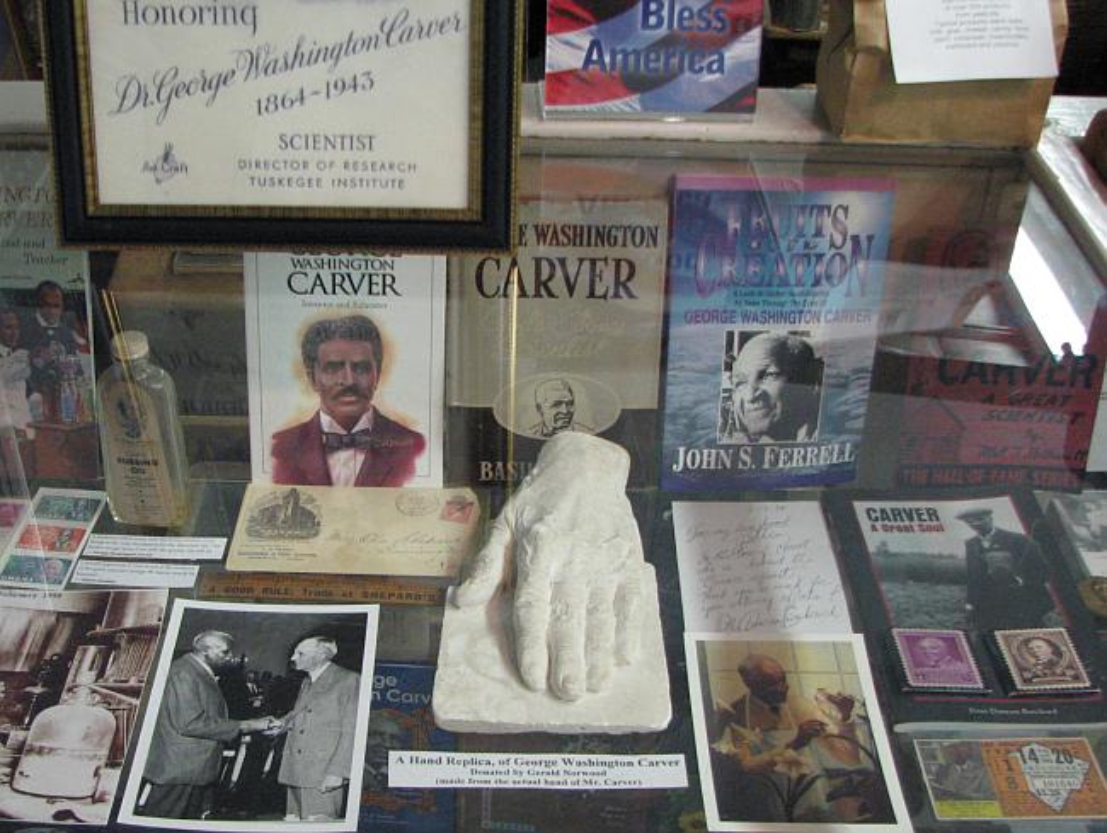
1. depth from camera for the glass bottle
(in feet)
4.1 feet.
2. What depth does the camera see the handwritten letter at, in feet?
Roughly 4.0 feet.
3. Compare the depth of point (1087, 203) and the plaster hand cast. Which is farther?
Point (1087, 203).
